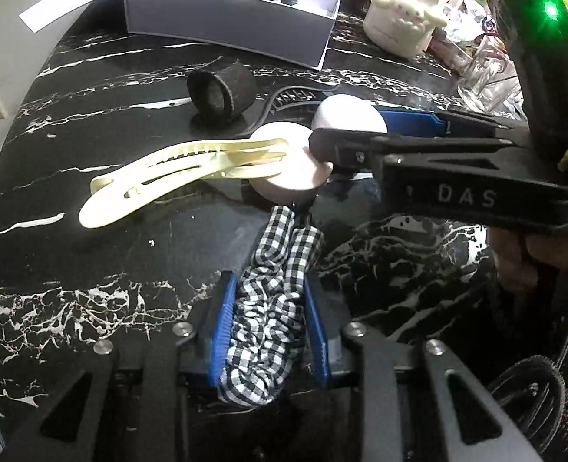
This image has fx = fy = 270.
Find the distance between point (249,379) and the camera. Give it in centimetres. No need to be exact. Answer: The z-distance from the camera to point (249,379) is 9 cm.
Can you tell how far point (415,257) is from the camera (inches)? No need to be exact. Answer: The distance between the lens and point (415,257) is 6 in.
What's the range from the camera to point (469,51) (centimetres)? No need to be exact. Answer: The depth of point (469,51) is 30 cm.
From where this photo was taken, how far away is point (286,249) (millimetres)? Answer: The camera sees point (286,249) at a depth of 125 mm.
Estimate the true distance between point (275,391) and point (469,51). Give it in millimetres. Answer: As the crow flies, point (275,391) to point (469,51) is 540 mm.
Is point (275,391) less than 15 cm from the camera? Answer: Yep
